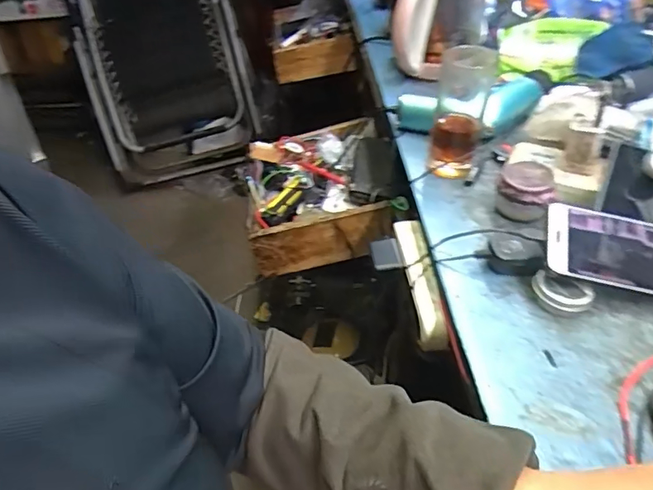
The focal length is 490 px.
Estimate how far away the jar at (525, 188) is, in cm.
58.6
